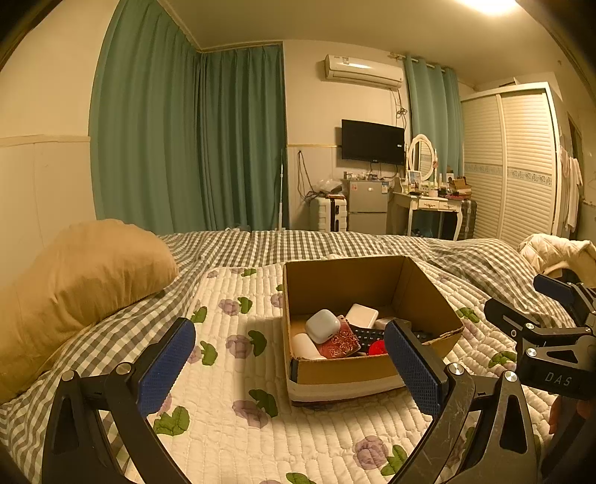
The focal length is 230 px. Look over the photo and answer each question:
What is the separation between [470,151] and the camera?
1.93 m

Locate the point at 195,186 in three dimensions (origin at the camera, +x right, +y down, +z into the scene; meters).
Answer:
(-0.936, -0.680, 2.088)

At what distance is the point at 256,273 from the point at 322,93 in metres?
2.28

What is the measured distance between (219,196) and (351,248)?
80.19 inches

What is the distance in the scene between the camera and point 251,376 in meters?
0.27

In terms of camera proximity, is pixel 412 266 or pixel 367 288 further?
pixel 367 288

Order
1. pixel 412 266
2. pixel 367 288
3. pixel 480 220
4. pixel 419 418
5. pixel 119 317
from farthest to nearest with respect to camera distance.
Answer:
pixel 480 220 > pixel 367 288 > pixel 412 266 > pixel 119 317 > pixel 419 418

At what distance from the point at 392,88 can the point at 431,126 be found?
2.079 ft

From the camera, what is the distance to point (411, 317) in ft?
1.11

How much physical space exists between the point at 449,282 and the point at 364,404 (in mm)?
313

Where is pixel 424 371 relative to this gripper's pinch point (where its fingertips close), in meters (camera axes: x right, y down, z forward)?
(0.049, 0.007, -0.067)

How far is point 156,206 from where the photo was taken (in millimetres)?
1328

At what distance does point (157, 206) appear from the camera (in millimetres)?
1355

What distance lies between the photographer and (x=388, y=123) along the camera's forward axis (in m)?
2.04

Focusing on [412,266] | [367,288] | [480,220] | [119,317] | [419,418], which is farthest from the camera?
[480,220]

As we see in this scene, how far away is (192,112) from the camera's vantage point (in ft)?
6.10

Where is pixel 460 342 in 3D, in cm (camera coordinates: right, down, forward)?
(27.4, 14.1, 27.0)

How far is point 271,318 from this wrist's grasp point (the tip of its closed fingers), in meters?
0.27

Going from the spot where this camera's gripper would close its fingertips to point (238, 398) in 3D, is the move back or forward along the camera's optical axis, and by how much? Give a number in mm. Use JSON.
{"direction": "forward", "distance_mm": 98}

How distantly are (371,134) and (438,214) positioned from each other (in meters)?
1.21

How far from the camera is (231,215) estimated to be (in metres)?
2.42

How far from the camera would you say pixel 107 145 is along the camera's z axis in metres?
0.78

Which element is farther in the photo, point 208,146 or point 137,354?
point 208,146

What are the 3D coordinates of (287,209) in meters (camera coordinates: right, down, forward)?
(-0.021, -0.475, 2.375)

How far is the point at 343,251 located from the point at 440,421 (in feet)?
1.90

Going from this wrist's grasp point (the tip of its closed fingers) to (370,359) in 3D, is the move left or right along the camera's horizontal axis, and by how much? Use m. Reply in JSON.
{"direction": "right", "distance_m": 0.079}

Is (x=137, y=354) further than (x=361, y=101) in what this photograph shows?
No
